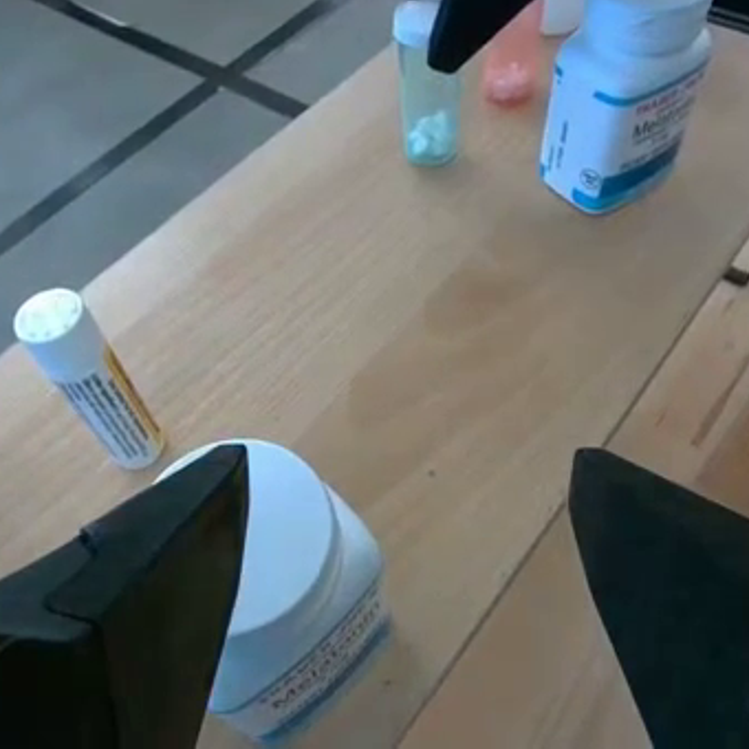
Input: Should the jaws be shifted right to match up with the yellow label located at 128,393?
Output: No
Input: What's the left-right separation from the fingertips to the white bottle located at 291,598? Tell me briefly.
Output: Just about 22 mm to the left.
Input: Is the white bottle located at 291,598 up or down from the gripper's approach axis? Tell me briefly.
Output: The gripper should go down.
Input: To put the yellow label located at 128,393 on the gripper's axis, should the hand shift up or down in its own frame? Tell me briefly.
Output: The gripper should go down.
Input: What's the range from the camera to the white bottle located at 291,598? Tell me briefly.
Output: Close to 124 mm.
